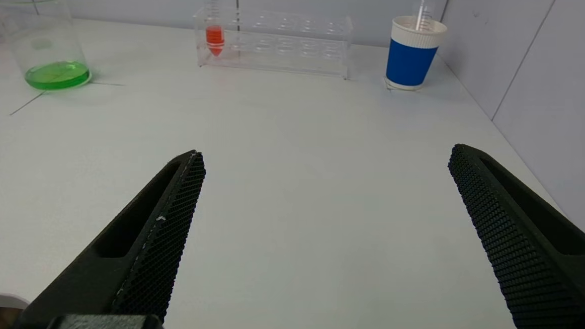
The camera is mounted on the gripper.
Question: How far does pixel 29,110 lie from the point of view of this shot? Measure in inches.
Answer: 15.4

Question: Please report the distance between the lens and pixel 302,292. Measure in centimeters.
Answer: 22.8

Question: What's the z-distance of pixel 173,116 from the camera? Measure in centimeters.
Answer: 39.9

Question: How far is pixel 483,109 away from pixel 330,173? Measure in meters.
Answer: 0.289

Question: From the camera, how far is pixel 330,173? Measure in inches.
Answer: 13.1

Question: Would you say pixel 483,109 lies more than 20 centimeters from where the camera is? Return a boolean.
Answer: true

